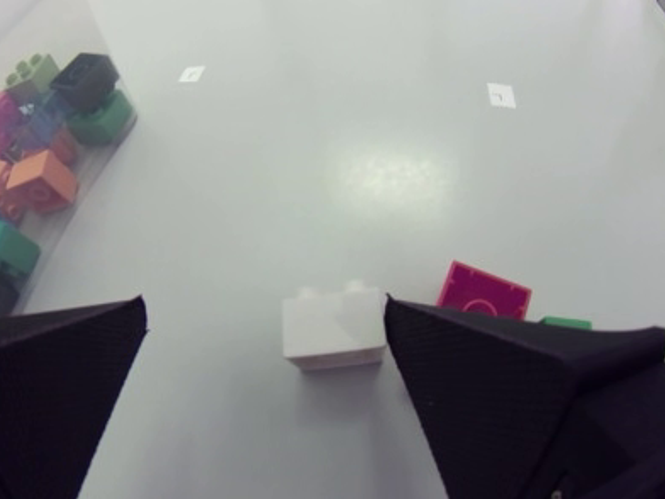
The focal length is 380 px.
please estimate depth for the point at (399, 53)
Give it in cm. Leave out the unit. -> 21.1
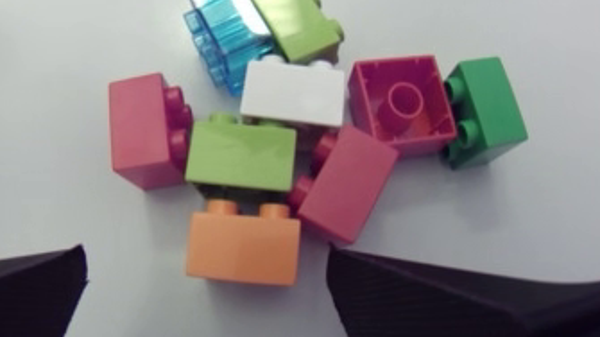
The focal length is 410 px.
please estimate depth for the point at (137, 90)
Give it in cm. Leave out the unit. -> 12.2
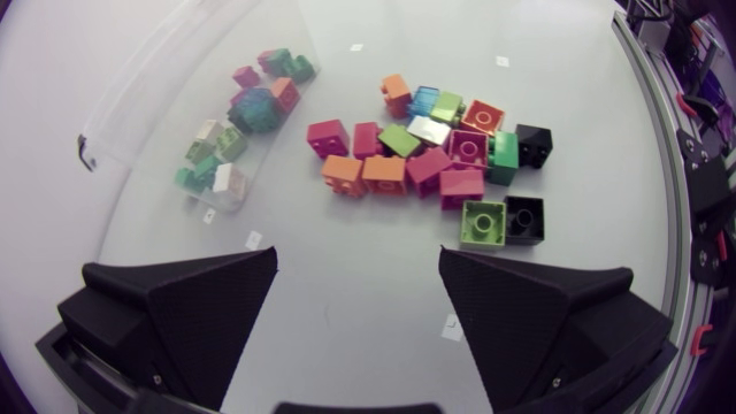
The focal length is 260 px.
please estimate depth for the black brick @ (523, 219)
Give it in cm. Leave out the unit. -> 16.3
